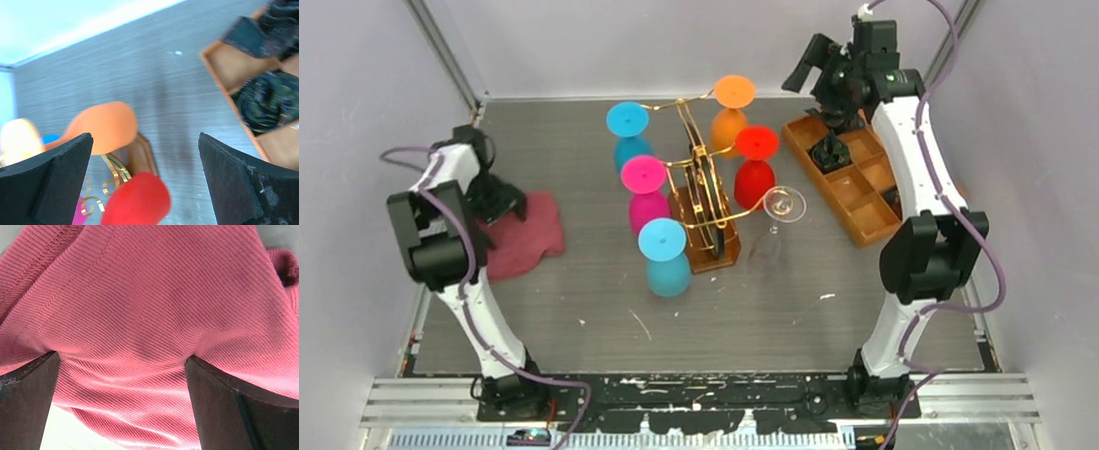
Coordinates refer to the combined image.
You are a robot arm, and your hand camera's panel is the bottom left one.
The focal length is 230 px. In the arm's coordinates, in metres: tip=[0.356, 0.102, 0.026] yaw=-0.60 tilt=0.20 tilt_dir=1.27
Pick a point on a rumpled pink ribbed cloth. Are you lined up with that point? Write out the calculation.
Rumpled pink ribbed cloth: pixel (159, 308)
Where the gripper would land: (121, 357)
Error right in the image ≈ 0.020 m
Error up in the image ≈ 0.043 m
Image right, in the arm's axes = (cos(yaw), sin(yaw)) = (cos(-0.60), sin(-0.60)) = (0.825, -0.565)
Image up, in the arm's axes = (-sin(yaw), cos(yaw)) = (0.565, 0.825)
Move = error right · image right + error up · image up = 0.020 · (0.825, -0.565) + 0.043 · (0.565, 0.825) = (0.041, 0.024) m
New position = tip + move = (0.356, 0.102) + (0.041, 0.024) = (0.397, 0.126) m
Distance to move = √(0.041² + 0.024²) = 0.048 m
Lined up (within 0.02 m)? 0.048 ≥ 0.02, so no
